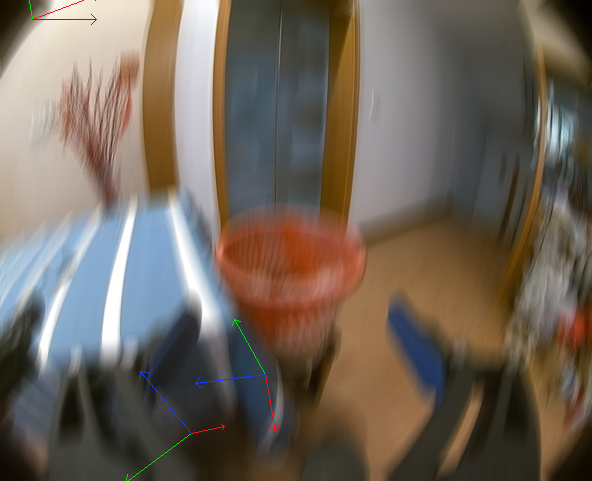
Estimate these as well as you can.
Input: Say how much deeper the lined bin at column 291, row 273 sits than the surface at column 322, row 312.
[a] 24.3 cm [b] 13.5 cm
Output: a
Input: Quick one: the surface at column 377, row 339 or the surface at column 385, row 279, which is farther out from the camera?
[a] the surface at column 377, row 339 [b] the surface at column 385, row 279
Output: b
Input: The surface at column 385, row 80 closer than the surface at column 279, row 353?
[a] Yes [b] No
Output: b
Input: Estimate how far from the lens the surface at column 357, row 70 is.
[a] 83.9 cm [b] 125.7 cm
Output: b
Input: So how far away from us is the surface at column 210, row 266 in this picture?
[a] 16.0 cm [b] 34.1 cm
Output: b
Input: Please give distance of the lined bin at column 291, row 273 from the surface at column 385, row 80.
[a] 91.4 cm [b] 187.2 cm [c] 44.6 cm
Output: b
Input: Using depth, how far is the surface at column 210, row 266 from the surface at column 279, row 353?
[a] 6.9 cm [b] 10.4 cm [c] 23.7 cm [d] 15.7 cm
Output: c
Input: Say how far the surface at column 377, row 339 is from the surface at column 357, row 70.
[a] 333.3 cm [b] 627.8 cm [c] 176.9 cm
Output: c
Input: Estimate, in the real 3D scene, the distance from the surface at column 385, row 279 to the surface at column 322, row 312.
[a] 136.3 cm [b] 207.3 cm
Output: a
